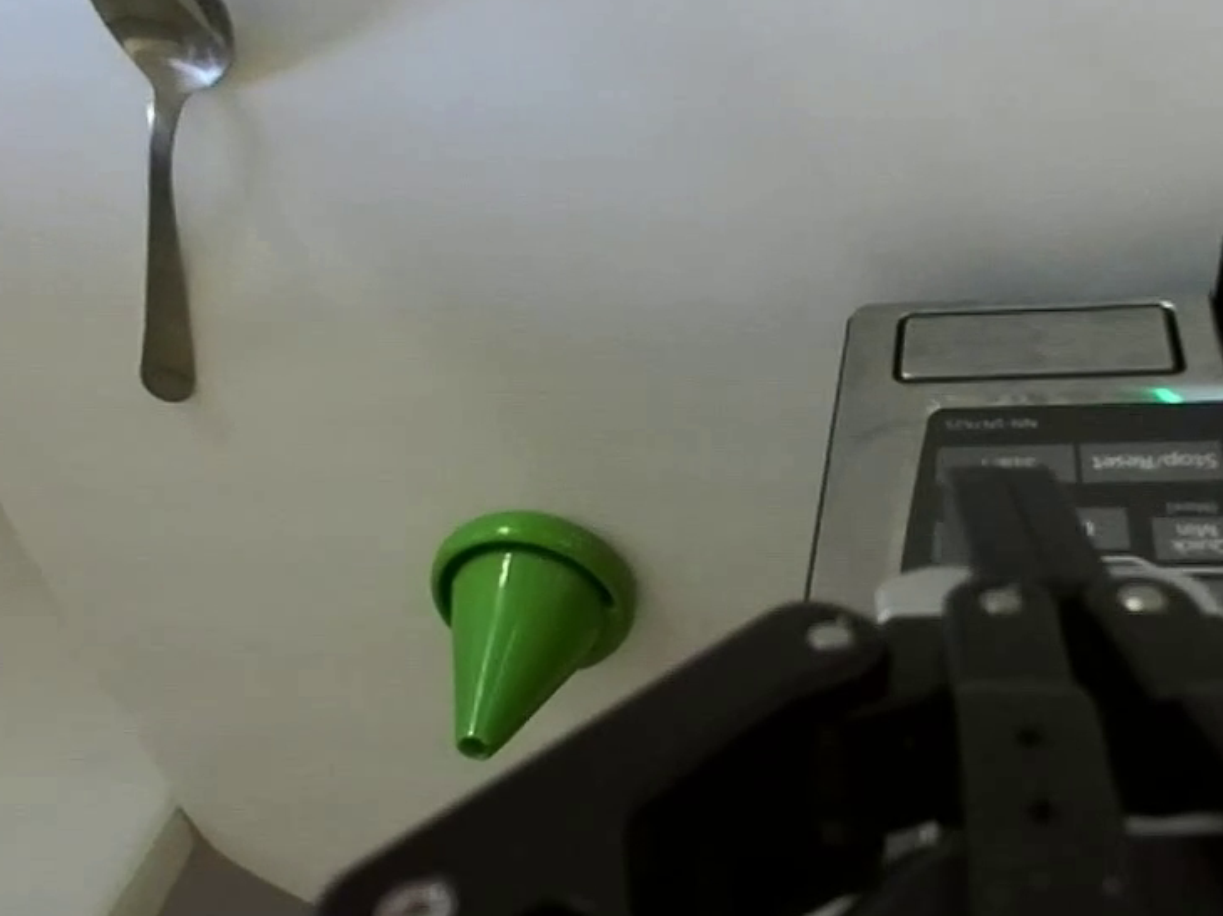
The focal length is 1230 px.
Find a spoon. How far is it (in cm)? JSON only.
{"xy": [165, 169], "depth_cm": 34.0}
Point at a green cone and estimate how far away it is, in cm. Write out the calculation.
Pixel: (525, 623)
Edge pixels: (451, 641), (632, 614)
Size in the image = sqrt((632 - 451)^2 + (641 - 614)^2) = 183 px
Physical size ≈ 6.0 cm
Distance from the camera = focal length * physical size / size in the image = 1230 * 6.0 / 183 = 40.3 cm
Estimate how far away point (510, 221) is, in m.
0.337
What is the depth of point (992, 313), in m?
0.300
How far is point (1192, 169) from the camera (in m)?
0.304
